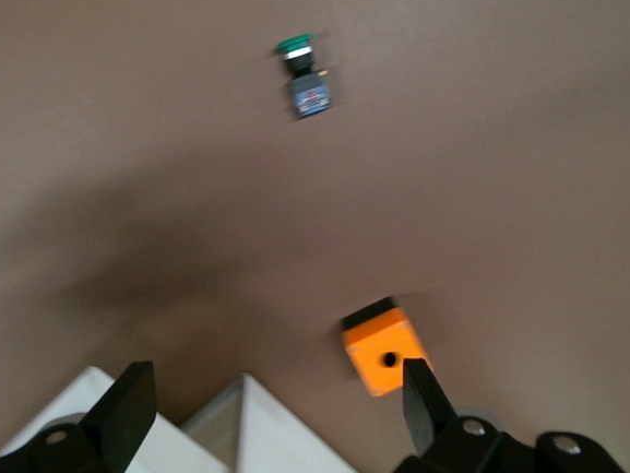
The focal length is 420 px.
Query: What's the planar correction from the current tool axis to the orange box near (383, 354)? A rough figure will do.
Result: Shift 10 centimetres right and 14 centimetres down.
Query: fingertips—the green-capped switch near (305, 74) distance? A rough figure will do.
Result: Roughly 34 centimetres.
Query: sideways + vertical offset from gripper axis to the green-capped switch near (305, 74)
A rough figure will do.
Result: 1 centimetre right, 17 centimetres up.
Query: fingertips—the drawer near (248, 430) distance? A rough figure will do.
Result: Roughly 34 centimetres.
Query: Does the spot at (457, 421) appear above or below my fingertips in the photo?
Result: In the photo, the spot at (457, 421) is below the fingertips.
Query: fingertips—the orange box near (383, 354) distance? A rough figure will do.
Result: Roughly 36 centimetres.
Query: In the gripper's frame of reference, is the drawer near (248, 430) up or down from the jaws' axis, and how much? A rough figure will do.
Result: It's 21 centimetres down in the gripper's frame.
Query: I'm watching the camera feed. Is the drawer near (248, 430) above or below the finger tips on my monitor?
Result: The drawer near (248, 430) appears below the finger tips in the image.
